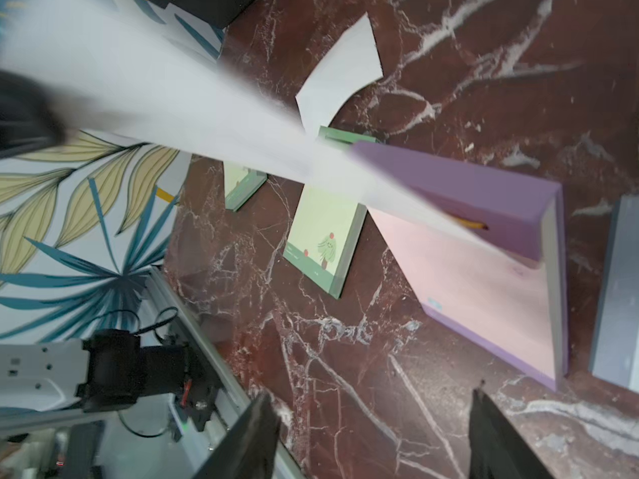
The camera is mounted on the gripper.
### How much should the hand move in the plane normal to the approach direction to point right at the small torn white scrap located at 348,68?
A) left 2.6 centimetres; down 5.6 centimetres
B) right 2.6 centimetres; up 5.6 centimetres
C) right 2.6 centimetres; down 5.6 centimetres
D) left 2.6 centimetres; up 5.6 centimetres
D

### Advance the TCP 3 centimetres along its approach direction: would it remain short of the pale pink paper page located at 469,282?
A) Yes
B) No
A

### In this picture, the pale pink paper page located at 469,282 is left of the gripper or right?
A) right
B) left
A

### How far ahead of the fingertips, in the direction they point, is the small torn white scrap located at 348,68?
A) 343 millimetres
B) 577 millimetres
A

